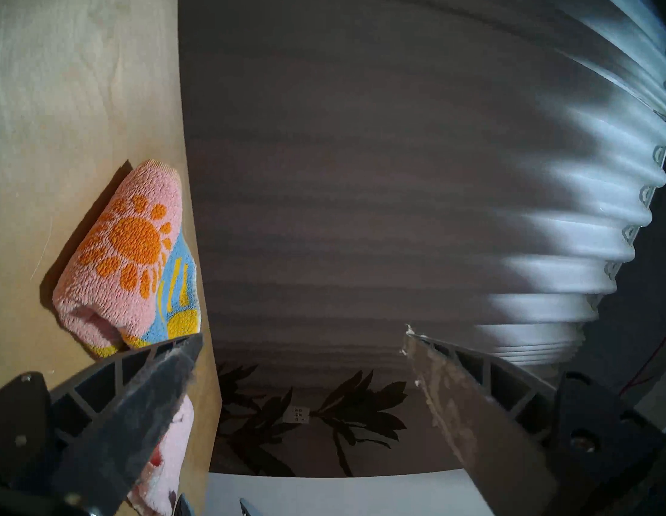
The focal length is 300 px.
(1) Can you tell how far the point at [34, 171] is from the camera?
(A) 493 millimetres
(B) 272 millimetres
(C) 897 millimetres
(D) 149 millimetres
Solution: (D)
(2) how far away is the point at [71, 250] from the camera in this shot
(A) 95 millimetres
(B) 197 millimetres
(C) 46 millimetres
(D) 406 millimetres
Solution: (B)
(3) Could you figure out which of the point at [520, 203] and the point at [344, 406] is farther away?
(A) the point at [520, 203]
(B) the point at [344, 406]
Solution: (B)
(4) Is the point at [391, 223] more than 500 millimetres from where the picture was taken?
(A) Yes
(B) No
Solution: (A)
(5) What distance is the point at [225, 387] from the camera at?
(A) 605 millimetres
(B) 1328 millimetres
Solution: (B)
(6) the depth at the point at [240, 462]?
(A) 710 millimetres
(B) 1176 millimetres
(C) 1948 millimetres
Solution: (B)
